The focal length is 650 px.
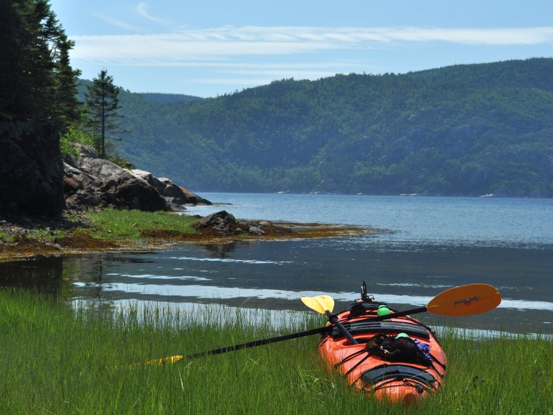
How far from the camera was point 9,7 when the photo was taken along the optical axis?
3432 cm

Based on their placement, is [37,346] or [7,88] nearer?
[37,346]

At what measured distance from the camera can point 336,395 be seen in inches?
250

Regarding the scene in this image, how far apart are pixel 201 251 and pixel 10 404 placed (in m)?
25.0

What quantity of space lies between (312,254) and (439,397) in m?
25.8

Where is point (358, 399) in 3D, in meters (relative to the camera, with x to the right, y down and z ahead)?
(0.77, 1.81, 6.09)

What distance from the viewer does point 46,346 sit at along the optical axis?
341 inches

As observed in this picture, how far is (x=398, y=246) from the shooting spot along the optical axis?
38.4 meters

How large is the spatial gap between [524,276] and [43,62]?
2660cm

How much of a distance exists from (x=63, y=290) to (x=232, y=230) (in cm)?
2257

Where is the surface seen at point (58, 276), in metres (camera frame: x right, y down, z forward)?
(-6.79, 2.13, 20.02)

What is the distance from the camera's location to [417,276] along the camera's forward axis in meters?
24.7

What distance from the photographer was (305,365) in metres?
8.39

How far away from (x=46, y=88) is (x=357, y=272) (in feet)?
69.0

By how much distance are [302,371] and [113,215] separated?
111 feet

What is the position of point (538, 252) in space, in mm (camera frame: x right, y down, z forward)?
(15115, 2626, 37375)

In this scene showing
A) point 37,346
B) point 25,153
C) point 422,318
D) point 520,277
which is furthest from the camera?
point 25,153

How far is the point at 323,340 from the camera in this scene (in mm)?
9012

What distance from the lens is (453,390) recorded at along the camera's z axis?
6879mm

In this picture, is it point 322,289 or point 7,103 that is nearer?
point 322,289

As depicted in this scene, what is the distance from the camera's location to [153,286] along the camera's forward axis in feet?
63.0

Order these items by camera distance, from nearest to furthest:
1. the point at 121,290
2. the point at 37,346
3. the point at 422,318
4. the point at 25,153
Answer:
1. the point at 37,346
2. the point at 422,318
3. the point at 121,290
4. the point at 25,153

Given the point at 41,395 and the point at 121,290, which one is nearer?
the point at 41,395
